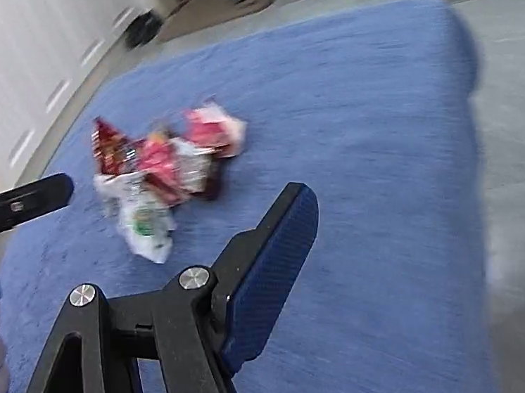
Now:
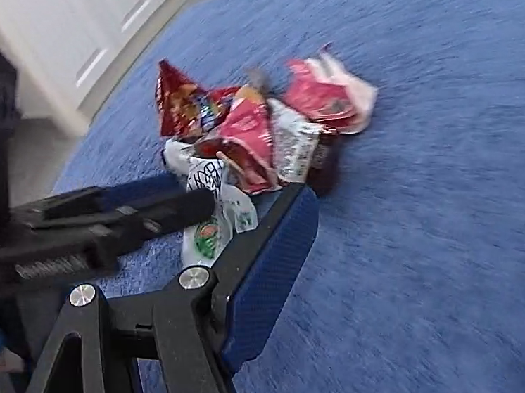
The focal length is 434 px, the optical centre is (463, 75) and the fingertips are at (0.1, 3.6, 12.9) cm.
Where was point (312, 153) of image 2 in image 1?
[208, 168]
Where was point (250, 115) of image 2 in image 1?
[159, 152]
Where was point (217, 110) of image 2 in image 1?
[139, 153]
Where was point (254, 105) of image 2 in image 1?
[161, 144]
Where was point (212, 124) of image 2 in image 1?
[136, 164]
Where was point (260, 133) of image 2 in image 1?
[168, 163]
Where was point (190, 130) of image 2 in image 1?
[120, 170]
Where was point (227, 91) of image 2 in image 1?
[145, 139]
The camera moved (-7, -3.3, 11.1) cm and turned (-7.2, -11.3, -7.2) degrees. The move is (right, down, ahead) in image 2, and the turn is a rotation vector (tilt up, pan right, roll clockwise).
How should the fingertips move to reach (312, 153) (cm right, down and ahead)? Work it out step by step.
Match in image 1: (208, 168)
Lens distortion: too large to triangulate
Estimated depth ≈ 22.4 cm
Right of the camera ≈ -8.2 cm
Down from the camera ≈ 4.3 cm
From the fingertips = (right, down, depth) − fingertips = (-8.2, 4.3, 22.4) − (0.1, 3.6, 12.9) = (-8.3, 0.7, 9.5) cm
Between the fingers? no
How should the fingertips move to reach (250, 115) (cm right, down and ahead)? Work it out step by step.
Match in image 1: (159, 152)
Lens distortion: too large to triangulate
Estimated depth ≈ 26.4 cm
Right of the camera ≈ -14.2 cm
Down from the camera ≈ 2.7 cm
From the fingertips = (right, down, depth) − fingertips = (-14.2, 2.7, 26.4) − (0.1, 3.6, 12.9) = (-14.3, -0.9, 13.5) cm
Between the fingers? no
